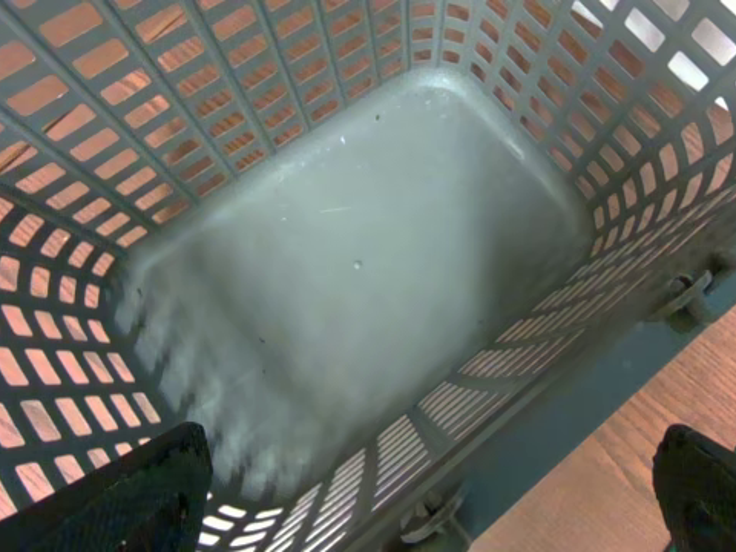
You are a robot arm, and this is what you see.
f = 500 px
In the pointing direction, the distance still to close between the jaws and the grey basket near [474, 163] is 348 millimeters.
Centering the tool tip on the grey basket near [474, 163] calls for a sideways translation of 39 millimeters right.
